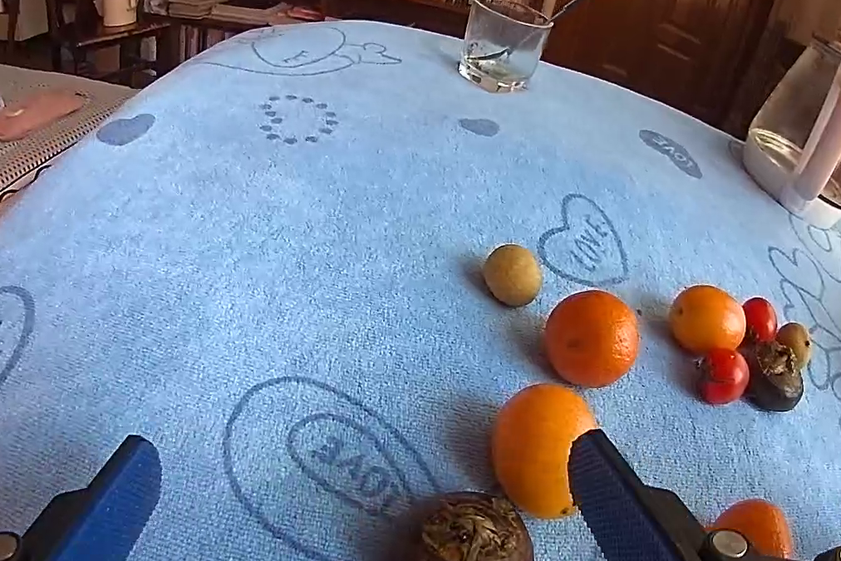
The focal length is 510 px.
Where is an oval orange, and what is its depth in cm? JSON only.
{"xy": [537, 427], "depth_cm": 14.4}
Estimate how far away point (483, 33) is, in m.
0.405
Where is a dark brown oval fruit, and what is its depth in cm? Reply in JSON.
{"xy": [468, 555], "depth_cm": 11.7}
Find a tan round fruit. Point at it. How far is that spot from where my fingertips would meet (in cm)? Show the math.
Where the fingertips would meet: at (363, 424), depth ≈ 13.1 cm
Tan round fruit: at (514, 278), depth ≈ 21.5 cm
Ahead = object depth − fingertip depth = 21.5 − 13.1 = 8.4 cm
Right of the fingertips ≈ 6.6 cm
Down from the fingertips ≈ -4.0 cm
Straight-line distance = √(ahead² + right² + down²) = √(8.4² + 6.6² + (-4.0)²) = 11.4 cm
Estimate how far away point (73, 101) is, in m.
1.044
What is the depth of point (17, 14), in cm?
219.7
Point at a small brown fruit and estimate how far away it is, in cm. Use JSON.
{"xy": [791, 333], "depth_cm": 21.6}
